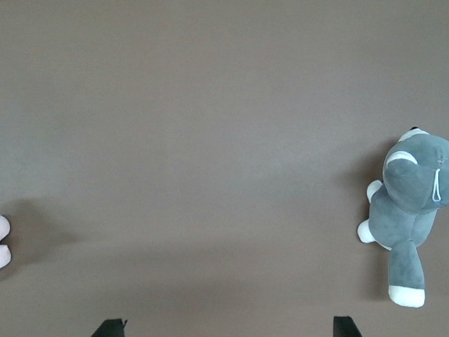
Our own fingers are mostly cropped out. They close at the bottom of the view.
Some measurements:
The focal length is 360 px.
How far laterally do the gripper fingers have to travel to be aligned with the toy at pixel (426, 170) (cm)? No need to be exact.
Right by 26cm
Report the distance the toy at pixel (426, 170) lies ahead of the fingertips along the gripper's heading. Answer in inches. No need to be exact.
About 13in
